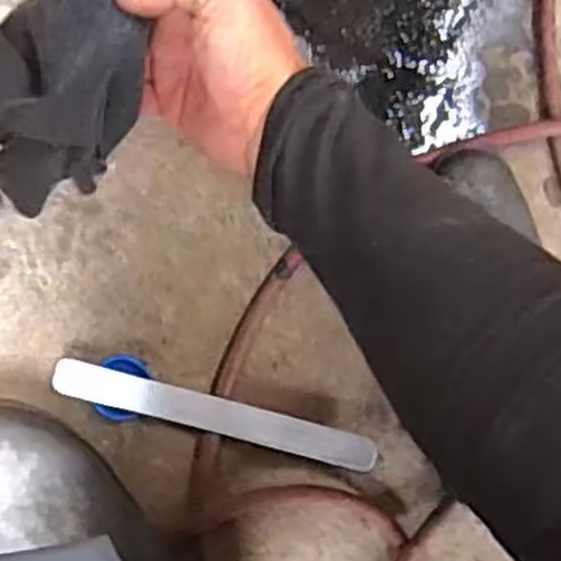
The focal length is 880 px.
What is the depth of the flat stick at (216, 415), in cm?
66.2
